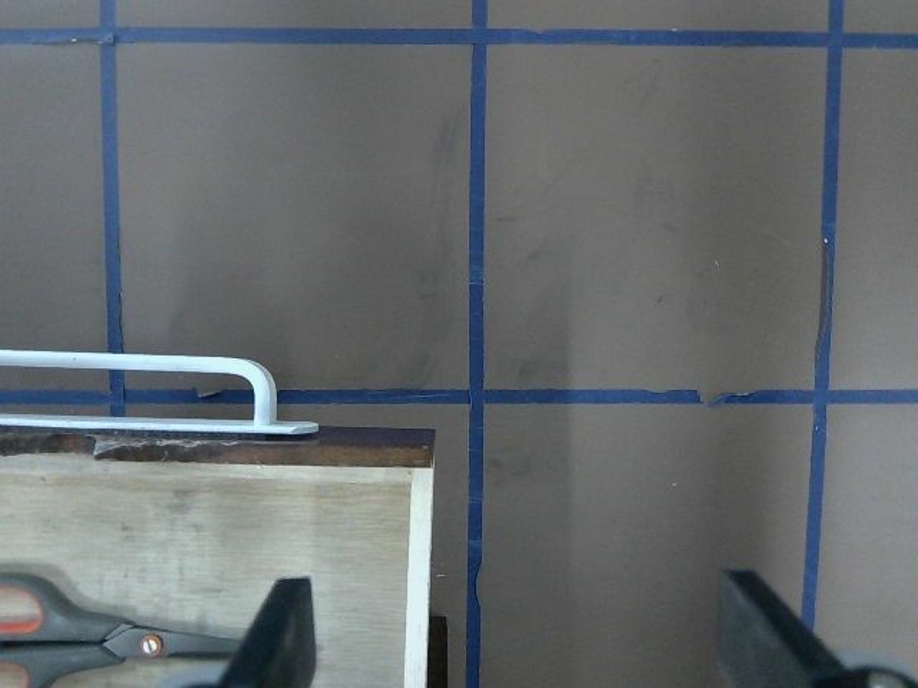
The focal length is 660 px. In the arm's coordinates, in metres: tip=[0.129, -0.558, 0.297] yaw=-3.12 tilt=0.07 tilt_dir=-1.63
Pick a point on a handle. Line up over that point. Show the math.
Handle: at (36, 612)
Spot straight below the gripper: (478, 416)
Gap right in the picture ≈ -0.229 m
Gap up in the picture ≈ -0.079 m
Picture right, in the arm's axes = (cos(yaw), sin(yaw)) = (cos(-3.12), sin(-3.12)) = (-1.000, -0.022)
Picture up, in the arm's axes = (-sin(yaw), cos(yaw)) = (0.022, -1.000)
Move = gap right × picture right + gap up × picture up = -0.229 × (-1.000, -0.022) + (-0.079) × (0.022, -1.000) = (0.227, 0.084) m
New position = tip + move = (0.129, -0.558) + (0.227, 0.084) = (0.356, -0.474) m
Length of the move = √(0.227² + 0.084²) = 0.242 m
Already lined up (within 0.02 m)? 0.242 ≥ 0.02, so no
